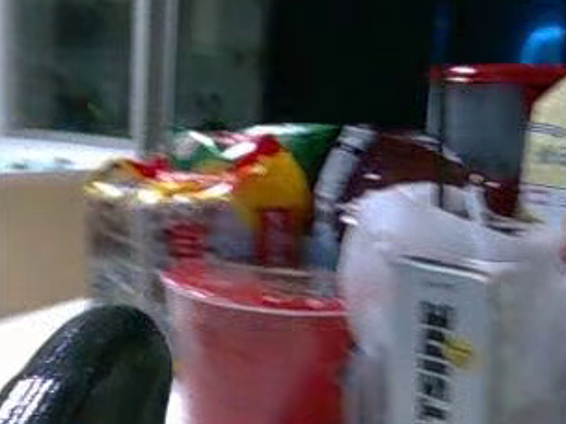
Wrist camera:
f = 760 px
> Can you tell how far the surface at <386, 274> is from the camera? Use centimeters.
32.7
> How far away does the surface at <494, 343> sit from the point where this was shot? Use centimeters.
29.6
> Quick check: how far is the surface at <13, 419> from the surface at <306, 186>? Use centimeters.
46.7
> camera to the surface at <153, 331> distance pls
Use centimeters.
9.4
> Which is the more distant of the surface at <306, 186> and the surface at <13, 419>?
surface at <306, 186>
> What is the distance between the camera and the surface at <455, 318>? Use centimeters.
30.1
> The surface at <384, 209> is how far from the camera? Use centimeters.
33.0
